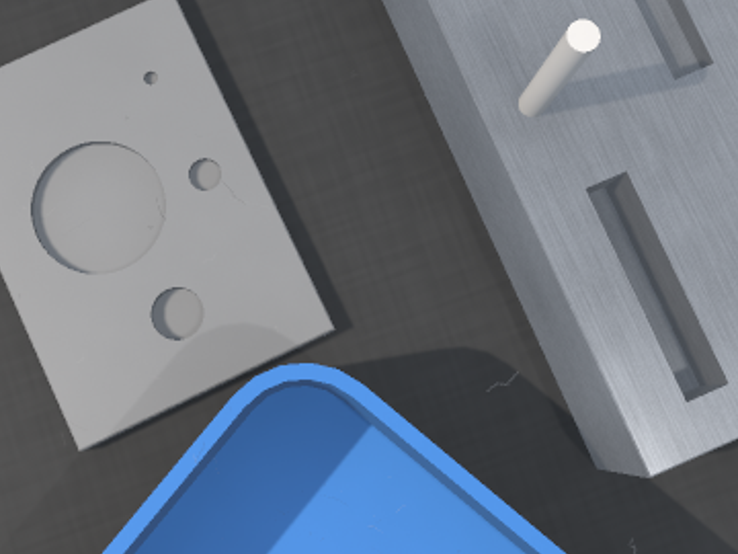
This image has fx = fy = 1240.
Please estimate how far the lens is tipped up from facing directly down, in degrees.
7°.

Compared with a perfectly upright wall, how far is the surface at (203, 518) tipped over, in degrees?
90°.

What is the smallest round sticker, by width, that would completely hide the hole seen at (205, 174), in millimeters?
10 millimetres.

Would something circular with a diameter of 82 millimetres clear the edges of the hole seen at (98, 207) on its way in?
No.

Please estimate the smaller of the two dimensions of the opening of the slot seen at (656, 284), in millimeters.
13 millimetres.

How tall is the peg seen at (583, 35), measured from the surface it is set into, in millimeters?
62 millimetres.

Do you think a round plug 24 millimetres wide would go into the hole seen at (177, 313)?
No.

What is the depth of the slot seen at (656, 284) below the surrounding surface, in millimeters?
24 millimetres.

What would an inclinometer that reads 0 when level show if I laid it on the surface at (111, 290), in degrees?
0°.

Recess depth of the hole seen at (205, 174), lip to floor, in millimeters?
4 millimetres.

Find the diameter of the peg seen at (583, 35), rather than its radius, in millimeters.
8 millimetres.

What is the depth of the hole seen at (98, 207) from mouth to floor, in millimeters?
4 millimetres.

